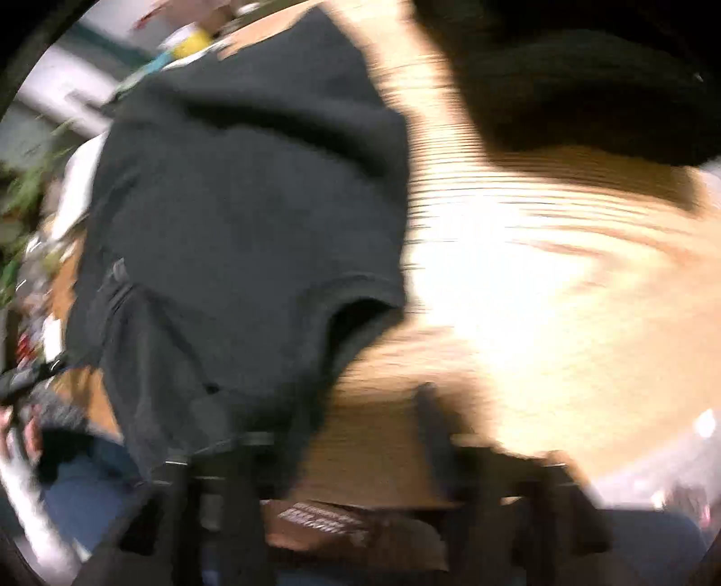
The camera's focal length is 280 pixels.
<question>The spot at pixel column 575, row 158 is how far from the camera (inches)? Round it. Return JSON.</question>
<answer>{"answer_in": 4}</answer>
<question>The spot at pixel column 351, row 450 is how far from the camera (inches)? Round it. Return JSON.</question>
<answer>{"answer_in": 5}</answer>
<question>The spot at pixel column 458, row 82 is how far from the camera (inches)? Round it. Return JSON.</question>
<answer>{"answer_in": 5}</answer>
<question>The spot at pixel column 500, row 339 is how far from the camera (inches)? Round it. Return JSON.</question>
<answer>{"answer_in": 5}</answer>
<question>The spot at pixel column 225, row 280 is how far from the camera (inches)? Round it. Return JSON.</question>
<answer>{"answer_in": 5}</answer>
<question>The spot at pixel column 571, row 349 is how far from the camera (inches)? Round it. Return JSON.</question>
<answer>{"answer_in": 4}</answer>
